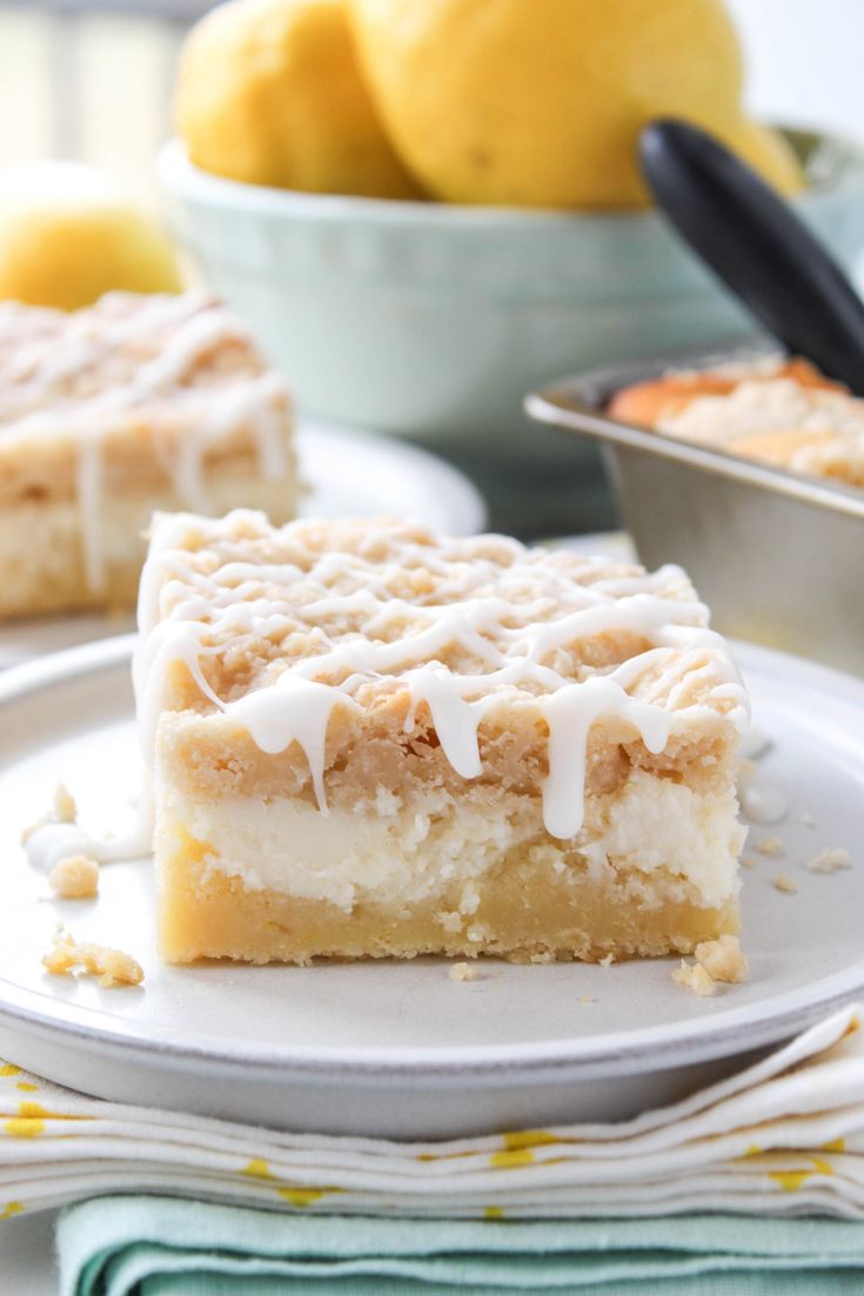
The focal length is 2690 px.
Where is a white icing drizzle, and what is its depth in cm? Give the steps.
Location: (430, 636)
Endpoints: (140, 609), (737, 677)
Size in the image = √((737 − 140)² + (677 − 609)²) = 601 px
Physical size ≈ 6.6 cm
Distance from the camera = focal length × physical size / size in the image = 2690 × 6.6 / 601 = 29.5 cm
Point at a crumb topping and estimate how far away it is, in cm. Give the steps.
Location: (423, 609)
Endpoints: (142, 583), (718, 640)
Size in the image = √((718 − 142)² + (640 − 583)²) = 579 px
Physical size ≈ 6.5 cm
Distance from the camera = focal length × physical size / size in the image = 2690 × 6.5 / 579 = 30.2 cm
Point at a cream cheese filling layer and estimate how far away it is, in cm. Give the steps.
Location: (455, 840)
Endpoints: (165, 845), (741, 840)
Size in the image = √((741 − 165)² + (845 − 840)²) = 576 px
Physical size ≈ 6.1 cm
Distance from the camera = focal length × physical size / size in the image = 2690 × 6.1 / 576 = 28.5 cm
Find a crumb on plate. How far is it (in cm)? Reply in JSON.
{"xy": [91, 961], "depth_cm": 27.5}
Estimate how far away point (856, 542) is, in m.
0.341
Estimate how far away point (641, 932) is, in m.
0.285
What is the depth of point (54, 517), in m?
0.400
